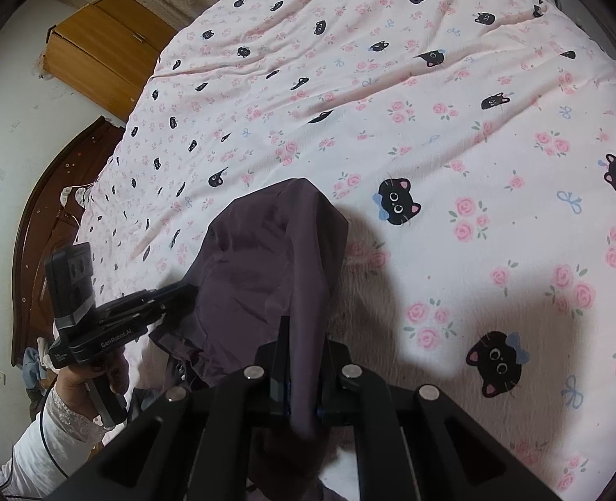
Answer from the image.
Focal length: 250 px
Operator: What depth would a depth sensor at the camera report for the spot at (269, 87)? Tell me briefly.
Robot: About 36.0 centimeters.
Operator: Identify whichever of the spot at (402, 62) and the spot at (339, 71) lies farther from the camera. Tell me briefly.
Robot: My answer is the spot at (339, 71).
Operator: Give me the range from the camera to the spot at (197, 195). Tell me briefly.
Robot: Depth: 30.8 centimeters.
